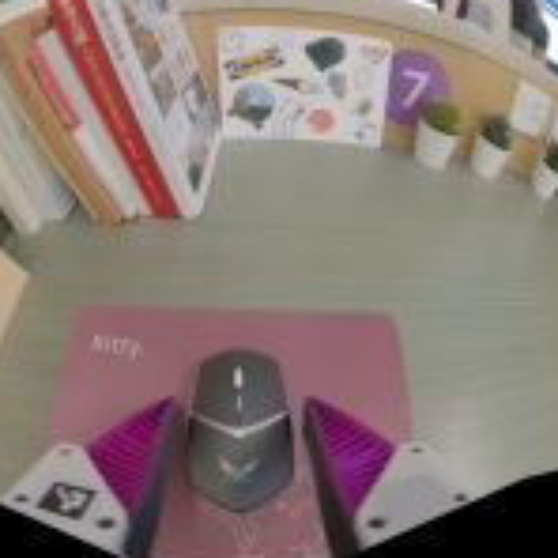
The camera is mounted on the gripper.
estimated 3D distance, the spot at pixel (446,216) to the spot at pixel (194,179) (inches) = 10.9
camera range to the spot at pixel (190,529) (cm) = 15.5
